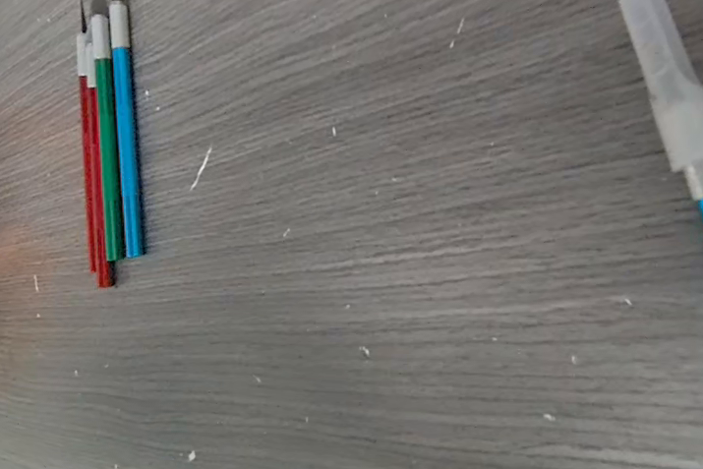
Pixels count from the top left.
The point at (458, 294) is 0.0 cm above the work surface.
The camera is 15.7 cm above the work surface.
